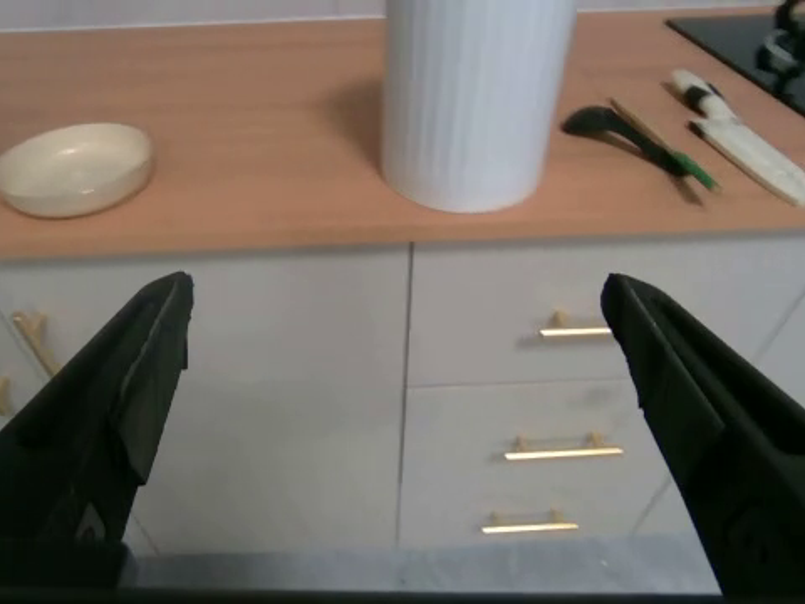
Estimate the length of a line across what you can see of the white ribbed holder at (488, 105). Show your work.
Real size ≈ 11.9 cm
Endpoints: (382, 103), (555, 107)
Size in the image = sqrt((555 - 382)^2 + (107 - 103)^2) = 173 px
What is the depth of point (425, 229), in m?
0.390
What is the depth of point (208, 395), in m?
0.547
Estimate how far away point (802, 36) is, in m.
0.623
